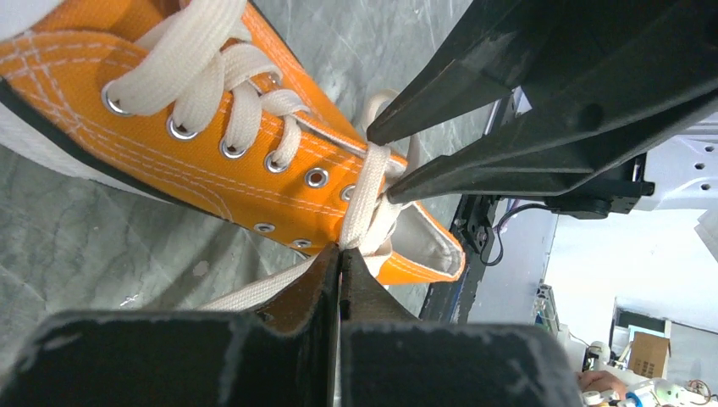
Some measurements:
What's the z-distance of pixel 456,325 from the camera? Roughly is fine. Roughly 3cm
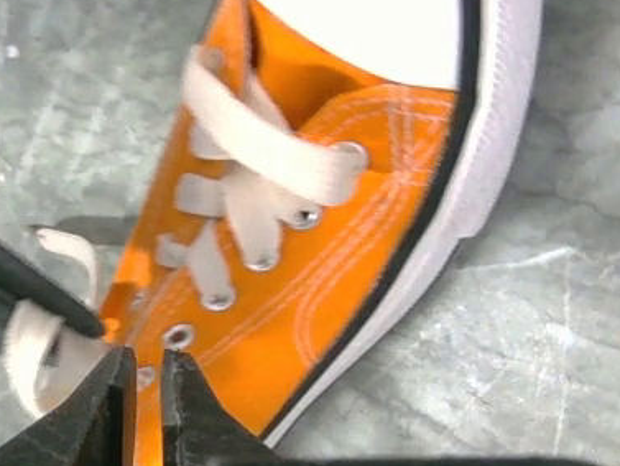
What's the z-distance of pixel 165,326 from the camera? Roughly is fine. Roughly 19cm
